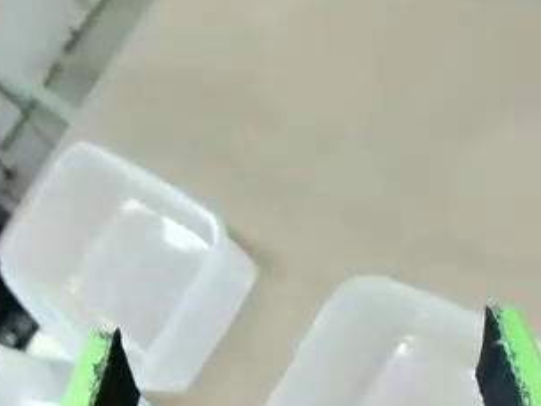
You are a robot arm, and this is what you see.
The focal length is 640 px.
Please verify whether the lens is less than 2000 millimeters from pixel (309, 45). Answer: Yes
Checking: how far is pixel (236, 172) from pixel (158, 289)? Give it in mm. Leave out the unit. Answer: 170
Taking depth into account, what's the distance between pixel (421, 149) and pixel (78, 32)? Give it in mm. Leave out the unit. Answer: 2848
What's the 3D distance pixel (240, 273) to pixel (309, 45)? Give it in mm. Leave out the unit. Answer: 318
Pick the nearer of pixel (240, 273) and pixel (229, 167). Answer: pixel (240, 273)
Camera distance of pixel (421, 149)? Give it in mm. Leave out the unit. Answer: 655
